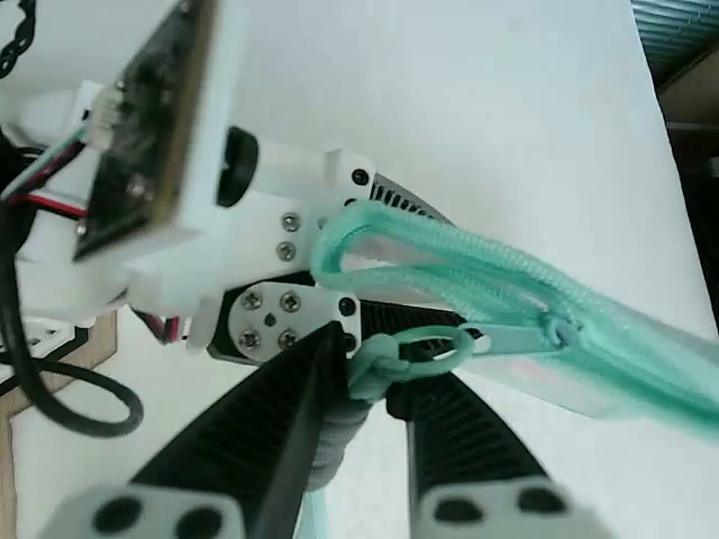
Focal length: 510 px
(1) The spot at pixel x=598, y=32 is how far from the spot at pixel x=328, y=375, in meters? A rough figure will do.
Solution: 0.48 m
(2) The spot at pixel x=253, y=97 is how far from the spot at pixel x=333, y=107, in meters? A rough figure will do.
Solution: 0.06 m
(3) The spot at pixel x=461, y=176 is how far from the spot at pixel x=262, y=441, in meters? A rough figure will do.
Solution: 0.33 m
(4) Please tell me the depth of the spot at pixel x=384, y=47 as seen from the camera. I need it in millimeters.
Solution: 384 mm
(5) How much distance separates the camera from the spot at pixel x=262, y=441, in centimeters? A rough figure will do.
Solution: 9 cm
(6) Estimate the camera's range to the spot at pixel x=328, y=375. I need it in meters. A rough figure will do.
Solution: 0.12 m
